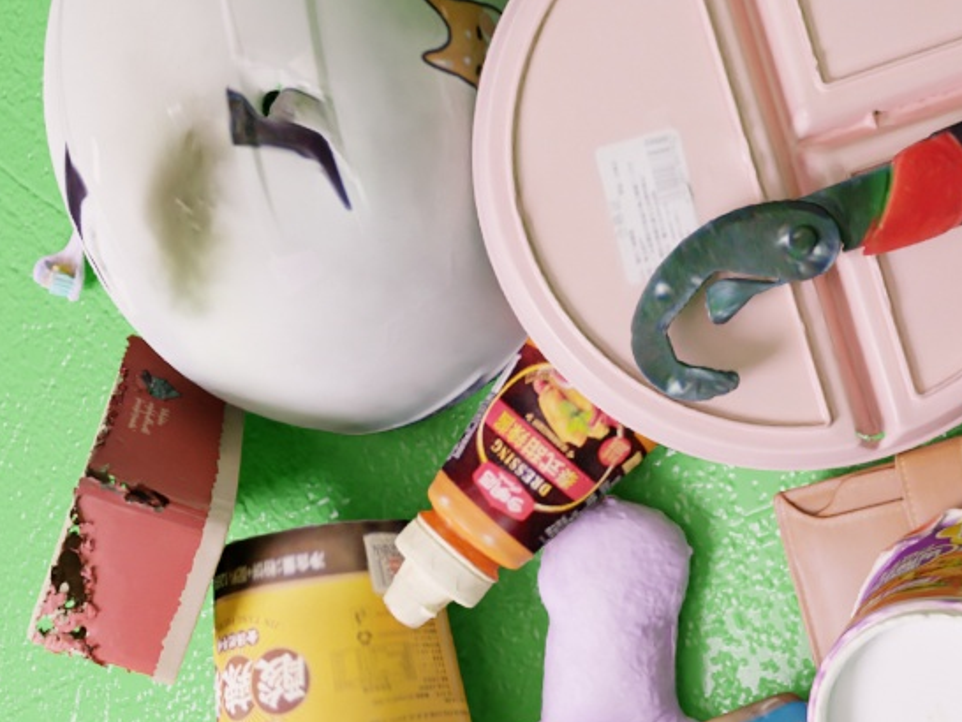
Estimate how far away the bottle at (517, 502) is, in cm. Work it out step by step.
Opposite edges: (588, 399), (400, 622)
Real size ≈ 11.4 cm
Apparent size = √((588 - 400)² + (622 - 399)²) = 292 px
Focal length ≈ 1620 px
Depth = focal length · real size / apparent size = 1620 · 11.4 / 292 = 63.2 cm
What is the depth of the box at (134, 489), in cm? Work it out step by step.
Opposite edges: (196, 385), (97, 664)
Real size ≈ 12.6 cm
Apparent size = √((196 - 97)² + (664 - 385)²) = 296 px
Depth = focal length · real size / apparent size = 1620 · 12.6 / 296 = 69.0 cm
